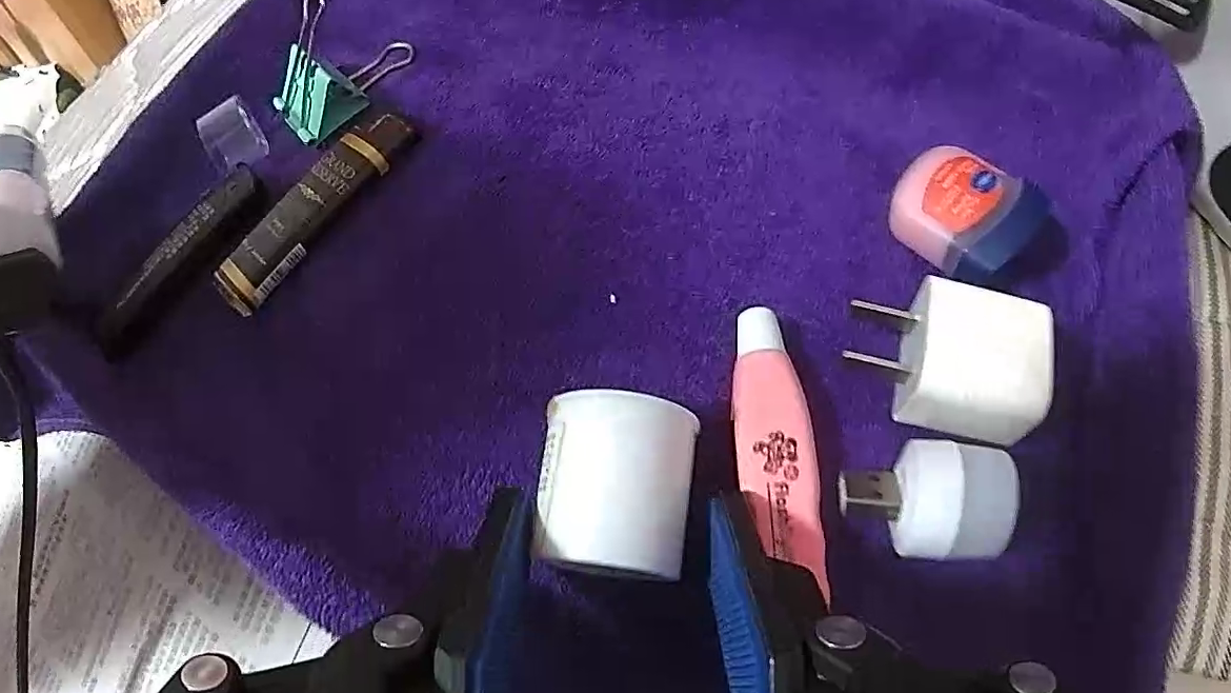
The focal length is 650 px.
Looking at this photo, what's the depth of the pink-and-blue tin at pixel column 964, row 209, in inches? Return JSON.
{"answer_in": 5.3}
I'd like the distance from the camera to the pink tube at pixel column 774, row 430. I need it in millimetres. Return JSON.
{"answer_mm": 124}
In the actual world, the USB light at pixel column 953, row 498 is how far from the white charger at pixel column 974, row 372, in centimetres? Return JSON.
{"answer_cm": 2.5}
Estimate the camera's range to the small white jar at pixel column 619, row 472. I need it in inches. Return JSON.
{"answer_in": 4.2}
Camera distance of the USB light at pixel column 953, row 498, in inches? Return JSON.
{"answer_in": 4.1}
